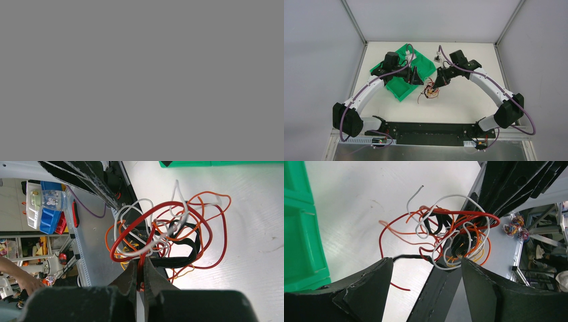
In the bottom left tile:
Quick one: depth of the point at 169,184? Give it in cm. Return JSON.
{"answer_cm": 36.7}
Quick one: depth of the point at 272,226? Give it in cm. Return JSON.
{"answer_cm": 23.6}
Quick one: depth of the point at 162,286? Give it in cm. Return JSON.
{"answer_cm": 7.6}
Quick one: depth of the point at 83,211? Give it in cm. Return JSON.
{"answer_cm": 72.2}
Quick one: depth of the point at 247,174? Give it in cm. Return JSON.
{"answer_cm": 25.4}
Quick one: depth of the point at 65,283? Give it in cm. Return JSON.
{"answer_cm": 90.1}
